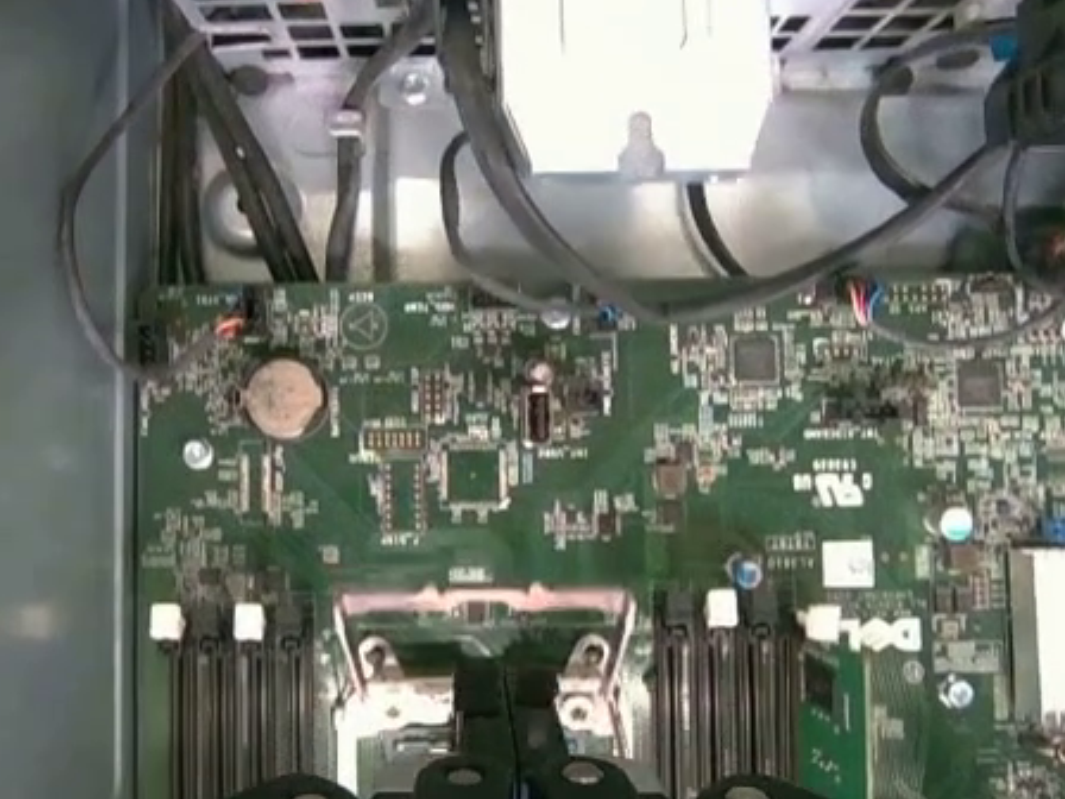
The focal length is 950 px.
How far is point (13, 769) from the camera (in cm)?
18.4
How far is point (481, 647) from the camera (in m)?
0.242
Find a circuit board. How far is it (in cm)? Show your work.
Position in the image: (761, 474)
Edge pixels: (139, 573), (1011, 573)
Apparent size = 1011 - 139 = 872 px
Real size: about 22.6 cm
Depth = focal length * real size / apparent size = 950 * 22.6 / 872 = 24.6 cm
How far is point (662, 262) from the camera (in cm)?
26.1
